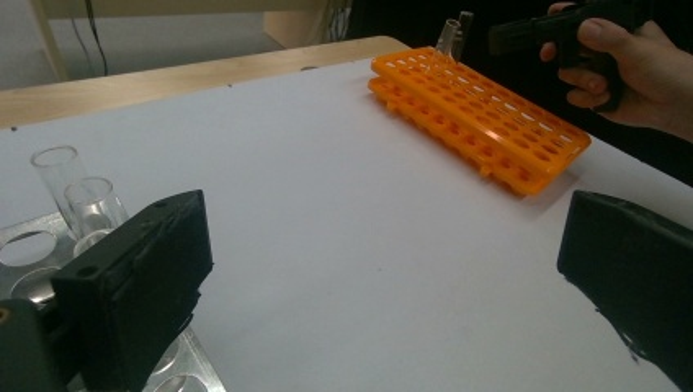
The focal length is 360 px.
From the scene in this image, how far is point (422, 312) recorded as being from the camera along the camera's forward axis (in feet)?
0.814

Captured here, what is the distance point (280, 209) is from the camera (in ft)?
0.955

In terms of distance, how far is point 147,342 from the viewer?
6.5 centimetres

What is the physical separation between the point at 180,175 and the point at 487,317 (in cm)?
26.6

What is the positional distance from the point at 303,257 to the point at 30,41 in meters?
2.175

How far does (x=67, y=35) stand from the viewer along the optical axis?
133.1cm

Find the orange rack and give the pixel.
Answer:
(482, 115)

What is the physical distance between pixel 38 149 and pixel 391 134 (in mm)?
326

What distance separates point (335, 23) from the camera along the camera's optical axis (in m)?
1.730

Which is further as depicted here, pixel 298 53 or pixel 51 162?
pixel 298 53

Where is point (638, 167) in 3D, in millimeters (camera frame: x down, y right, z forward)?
(-38, 384, 463)

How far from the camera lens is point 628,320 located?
0.246 feet

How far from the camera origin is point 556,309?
10.72 inches

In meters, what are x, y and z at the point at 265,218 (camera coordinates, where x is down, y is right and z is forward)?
(0.017, -0.064, 0.282)

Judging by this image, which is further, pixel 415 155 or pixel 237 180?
pixel 415 155

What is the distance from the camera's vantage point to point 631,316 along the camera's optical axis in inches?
2.92

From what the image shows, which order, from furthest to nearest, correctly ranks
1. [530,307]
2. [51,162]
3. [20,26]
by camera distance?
[20,26] > [530,307] > [51,162]

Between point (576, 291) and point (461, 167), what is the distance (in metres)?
0.159
